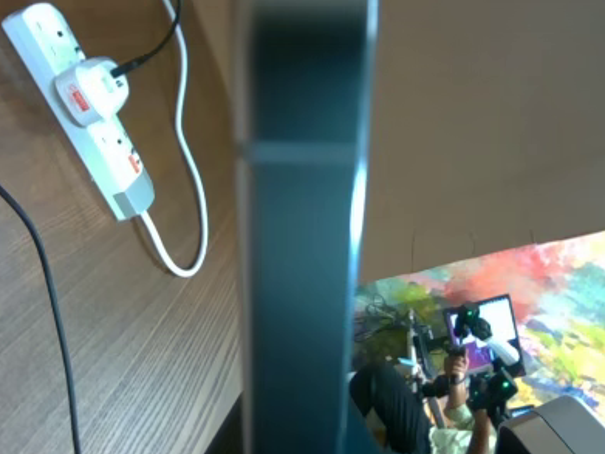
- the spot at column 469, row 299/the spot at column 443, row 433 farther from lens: spot at column 469, row 299
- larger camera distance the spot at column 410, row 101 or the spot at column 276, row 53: spot at column 410, row 101
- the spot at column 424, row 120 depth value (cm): 81.6
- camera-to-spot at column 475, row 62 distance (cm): 76.8
